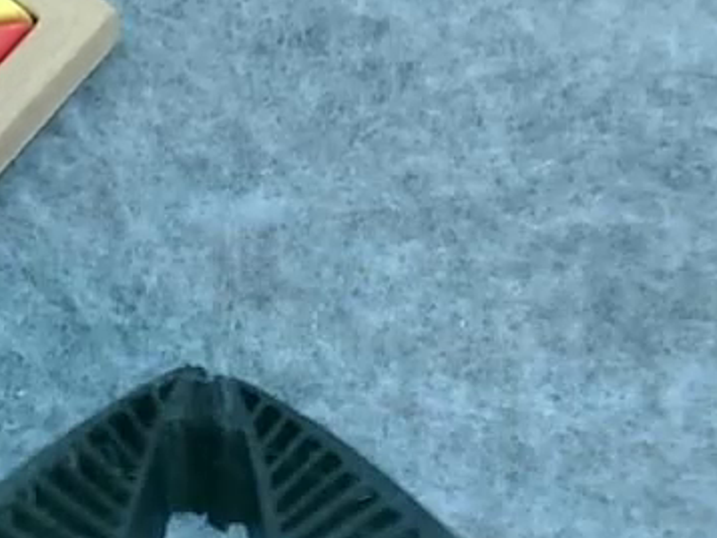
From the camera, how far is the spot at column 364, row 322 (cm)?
15.5
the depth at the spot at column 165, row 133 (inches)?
6.3
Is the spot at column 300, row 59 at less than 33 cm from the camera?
yep
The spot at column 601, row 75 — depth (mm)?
168
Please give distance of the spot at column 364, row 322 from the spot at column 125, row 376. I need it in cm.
4.1
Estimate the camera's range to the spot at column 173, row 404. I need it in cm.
11.7
